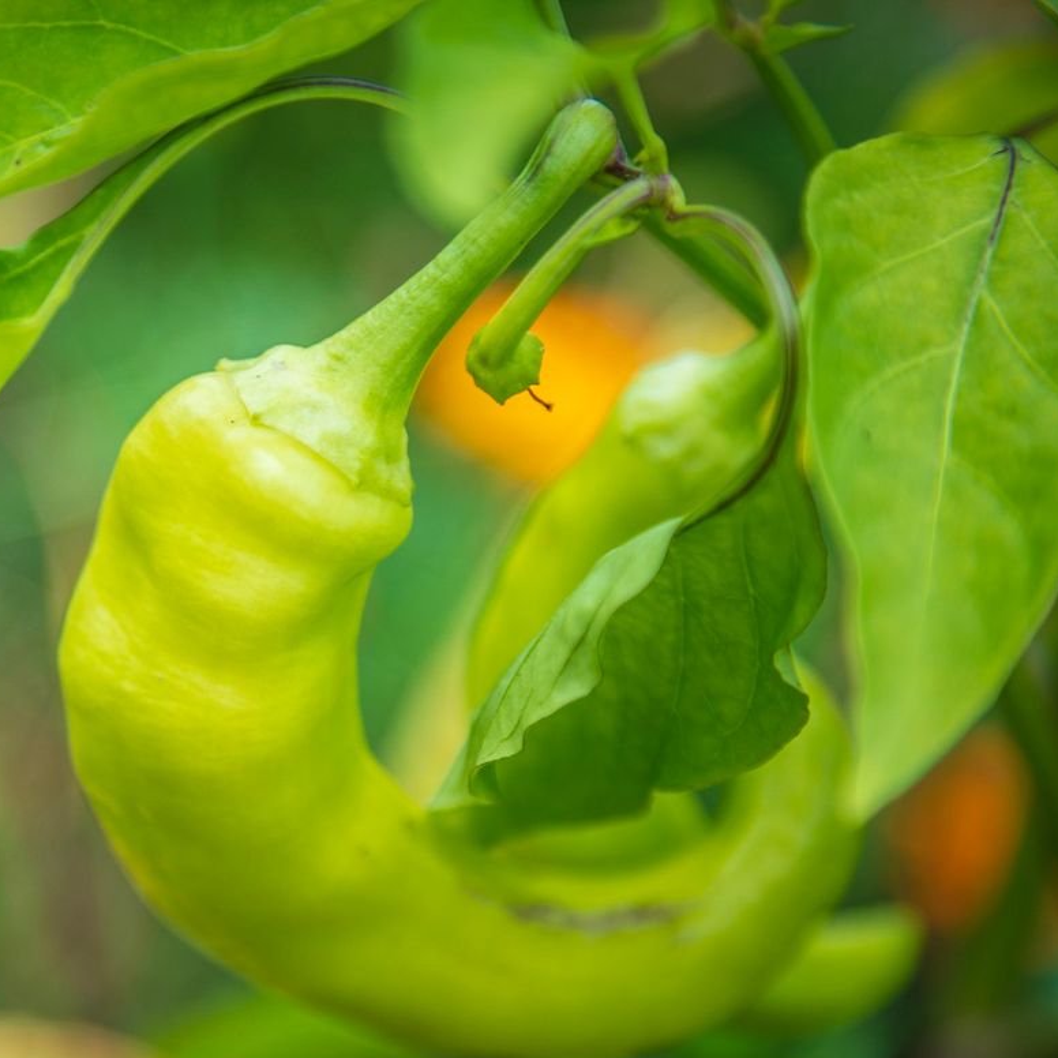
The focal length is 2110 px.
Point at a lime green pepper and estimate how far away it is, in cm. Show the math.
Position in the image: (297, 760)
Opposite edges: (165, 397), (611, 1053)
Span in the image = √((611 − 165)² + (1053 − 397)²) = 793 px
True span ≈ 10.2 cm
Depth = focal length × true span ÷ span in the image = 2110 × 10.2 ÷ 793 = 27.1 cm
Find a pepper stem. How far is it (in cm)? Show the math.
Position in the image: (466, 265)
Opposite edges: (359, 390), (610, 111)
Span in the image = √((610 − 359)² + (390 − 111)²) = 375 px
True span ≈ 4.6 cm
Depth = focal length × true span ÷ span in the image = 2110 × 4.6 ÷ 375 = 25.9 cm
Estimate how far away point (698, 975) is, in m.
0.307
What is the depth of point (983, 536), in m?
0.222
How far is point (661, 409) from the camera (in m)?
0.295
